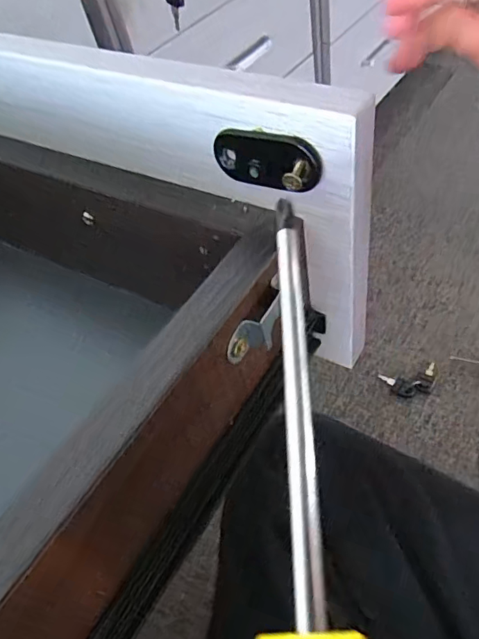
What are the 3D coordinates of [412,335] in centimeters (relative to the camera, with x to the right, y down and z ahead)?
(25.2, 2.3, 70.5)

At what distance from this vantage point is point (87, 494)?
0.129 meters

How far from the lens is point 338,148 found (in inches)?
6.12

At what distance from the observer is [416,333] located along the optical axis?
70.5cm

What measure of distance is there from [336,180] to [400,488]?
0.267 meters

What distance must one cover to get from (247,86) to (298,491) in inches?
5.29

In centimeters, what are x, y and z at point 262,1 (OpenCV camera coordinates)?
(3.3, -44.4, 69.6)

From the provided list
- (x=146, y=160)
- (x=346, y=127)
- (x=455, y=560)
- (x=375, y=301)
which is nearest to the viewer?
(x=346, y=127)

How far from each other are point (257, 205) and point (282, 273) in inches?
3.22

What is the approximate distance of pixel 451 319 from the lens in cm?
71.9

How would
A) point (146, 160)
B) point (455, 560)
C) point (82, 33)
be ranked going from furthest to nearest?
1. point (82, 33)
2. point (455, 560)
3. point (146, 160)

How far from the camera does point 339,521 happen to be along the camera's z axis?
350 millimetres

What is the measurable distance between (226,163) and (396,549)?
0.289 m

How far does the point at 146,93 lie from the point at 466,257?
28.97 inches

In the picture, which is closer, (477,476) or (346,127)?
(346,127)

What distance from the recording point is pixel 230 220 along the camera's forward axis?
0.194 m

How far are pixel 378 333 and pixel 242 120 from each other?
0.584m

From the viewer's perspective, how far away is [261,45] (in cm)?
66.5

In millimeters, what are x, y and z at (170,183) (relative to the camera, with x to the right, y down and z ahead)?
(-28, -58, 215)

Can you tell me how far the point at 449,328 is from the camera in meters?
0.706

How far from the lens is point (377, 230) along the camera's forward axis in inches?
32.84

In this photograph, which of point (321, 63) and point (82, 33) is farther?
point (321, 63)

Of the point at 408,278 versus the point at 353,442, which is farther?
the point at 408,278
